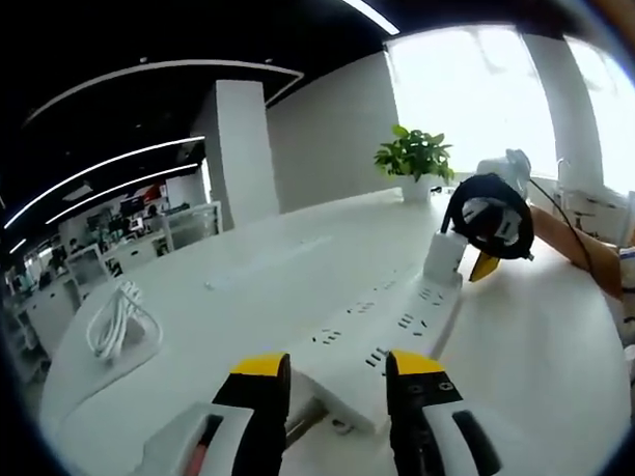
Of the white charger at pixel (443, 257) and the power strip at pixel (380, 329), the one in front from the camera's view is the power strip.
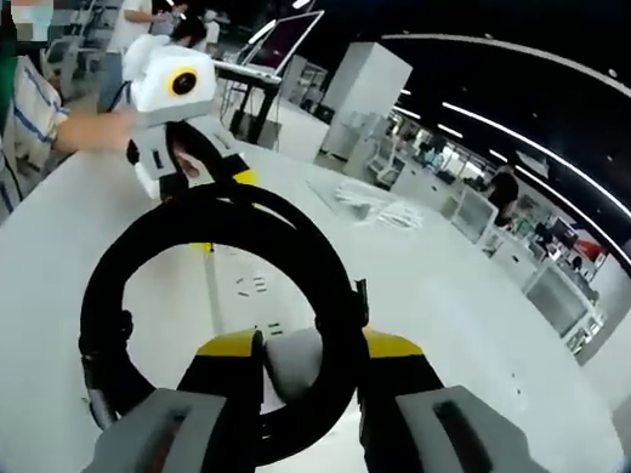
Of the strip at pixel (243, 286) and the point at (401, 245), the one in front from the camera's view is the strip at pixel (243, 286).
